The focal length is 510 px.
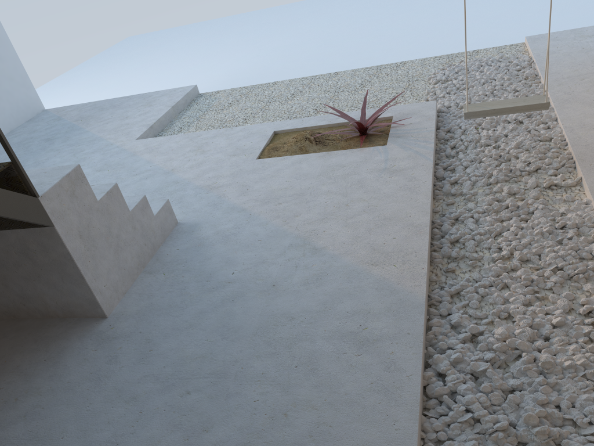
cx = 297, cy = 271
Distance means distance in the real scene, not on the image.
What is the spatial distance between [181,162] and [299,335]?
8.34 ft

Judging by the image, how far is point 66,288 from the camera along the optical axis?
2.65 m

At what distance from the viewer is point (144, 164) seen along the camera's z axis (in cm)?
445

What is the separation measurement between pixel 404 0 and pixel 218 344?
1127cm

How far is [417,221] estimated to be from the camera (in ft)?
9.23

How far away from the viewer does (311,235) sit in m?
2.94

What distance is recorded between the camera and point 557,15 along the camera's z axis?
787cm

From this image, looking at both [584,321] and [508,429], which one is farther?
[584,321]

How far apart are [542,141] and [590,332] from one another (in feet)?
6.09

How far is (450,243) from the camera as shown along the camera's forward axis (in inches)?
109

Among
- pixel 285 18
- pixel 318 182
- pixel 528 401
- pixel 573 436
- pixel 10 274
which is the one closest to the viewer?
pixel 573 436

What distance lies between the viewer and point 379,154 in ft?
11.8

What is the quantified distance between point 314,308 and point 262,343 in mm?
301

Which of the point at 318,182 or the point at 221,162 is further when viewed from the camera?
the point at 221,162

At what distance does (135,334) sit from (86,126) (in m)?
4.14

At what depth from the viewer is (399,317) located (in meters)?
2.24

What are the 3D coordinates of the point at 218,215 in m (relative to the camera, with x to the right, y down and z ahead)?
(-0.51, -0.37, 3.38)

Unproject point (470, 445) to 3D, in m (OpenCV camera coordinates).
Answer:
(0.59, 0.60, 1.75)

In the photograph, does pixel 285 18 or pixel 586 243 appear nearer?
pixel 586 243

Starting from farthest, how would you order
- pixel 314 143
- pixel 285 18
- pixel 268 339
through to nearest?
pixel 285 18 > pixel 314 143 > pixel 268 339

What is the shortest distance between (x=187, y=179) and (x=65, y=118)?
3.33m

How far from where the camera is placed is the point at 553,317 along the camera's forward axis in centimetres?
215

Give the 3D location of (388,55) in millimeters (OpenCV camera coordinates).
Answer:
(1456, -3439, 8163)
